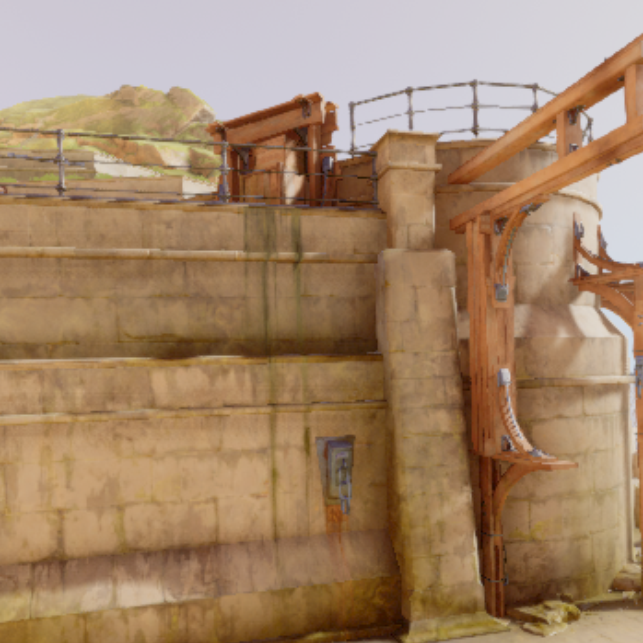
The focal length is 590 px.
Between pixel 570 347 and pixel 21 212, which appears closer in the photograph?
pixel 21 212

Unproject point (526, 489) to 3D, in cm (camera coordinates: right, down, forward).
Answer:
(300, 250, 863)

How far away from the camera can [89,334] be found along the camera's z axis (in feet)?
25.0

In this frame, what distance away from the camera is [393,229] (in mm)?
8839

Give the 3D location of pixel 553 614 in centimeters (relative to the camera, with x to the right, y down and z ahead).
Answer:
(317, 403, 785)

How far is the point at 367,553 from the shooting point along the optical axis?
7948mm

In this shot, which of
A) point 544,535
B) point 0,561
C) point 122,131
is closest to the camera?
point 0,561

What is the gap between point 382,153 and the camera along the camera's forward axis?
9.21m

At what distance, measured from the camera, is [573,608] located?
805 centimetres

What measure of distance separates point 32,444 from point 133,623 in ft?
8.35

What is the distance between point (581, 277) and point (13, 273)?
8.41 metres

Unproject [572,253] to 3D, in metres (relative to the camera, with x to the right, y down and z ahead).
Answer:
(4.03, -1.05, 9.93)

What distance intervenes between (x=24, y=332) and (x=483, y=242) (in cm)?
619

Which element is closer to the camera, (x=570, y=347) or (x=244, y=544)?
(x=244, y=544)

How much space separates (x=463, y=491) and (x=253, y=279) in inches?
164

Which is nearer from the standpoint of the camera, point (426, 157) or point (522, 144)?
point (522, 144)

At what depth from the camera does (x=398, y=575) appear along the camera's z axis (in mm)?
7831

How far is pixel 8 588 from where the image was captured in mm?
6633

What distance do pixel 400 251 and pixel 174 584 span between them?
5.47m

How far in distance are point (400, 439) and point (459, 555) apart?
179cm

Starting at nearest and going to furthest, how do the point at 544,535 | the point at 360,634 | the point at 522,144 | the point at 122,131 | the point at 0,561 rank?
the point at 0,561 < the point at 360,634 < the point at 522,144 < the point at 544,535 < the point at 122,131

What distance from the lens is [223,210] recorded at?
8.29m

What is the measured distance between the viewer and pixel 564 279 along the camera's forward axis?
385 inches
